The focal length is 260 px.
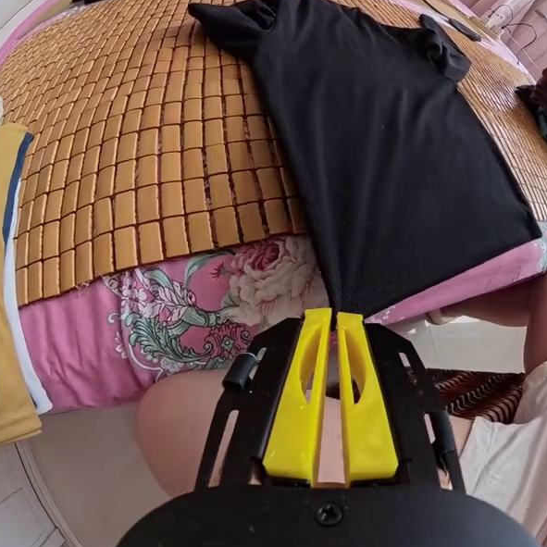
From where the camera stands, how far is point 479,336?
0.921 metres

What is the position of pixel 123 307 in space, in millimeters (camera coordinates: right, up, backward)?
(-147, -28, -236)

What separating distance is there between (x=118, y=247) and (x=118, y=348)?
9.6 cm

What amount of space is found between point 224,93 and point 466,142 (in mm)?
415

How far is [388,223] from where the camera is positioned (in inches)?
11.13

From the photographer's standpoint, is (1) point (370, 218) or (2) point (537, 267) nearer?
(1) point (370, 218)

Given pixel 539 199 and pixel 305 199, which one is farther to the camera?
pixel 539 199

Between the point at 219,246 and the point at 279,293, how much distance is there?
75mm

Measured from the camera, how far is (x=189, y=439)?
19.0 centimetres

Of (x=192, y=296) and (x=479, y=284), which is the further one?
(x=479, y=284)

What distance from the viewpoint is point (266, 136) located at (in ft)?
0.980

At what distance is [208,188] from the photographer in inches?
10.84

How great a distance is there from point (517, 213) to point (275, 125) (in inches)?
17.74

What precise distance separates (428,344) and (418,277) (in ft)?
2.568

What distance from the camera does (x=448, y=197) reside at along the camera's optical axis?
313 millimetres

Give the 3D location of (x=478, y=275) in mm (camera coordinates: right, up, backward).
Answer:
(309, 6, -315)

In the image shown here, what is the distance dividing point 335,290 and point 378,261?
64 millimetres

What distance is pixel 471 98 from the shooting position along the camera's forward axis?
1.448ft

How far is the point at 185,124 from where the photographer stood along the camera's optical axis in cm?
29.2

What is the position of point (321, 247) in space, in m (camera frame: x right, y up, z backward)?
(0.048, 0.027, -0.261)

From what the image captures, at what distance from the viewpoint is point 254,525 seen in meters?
0.039
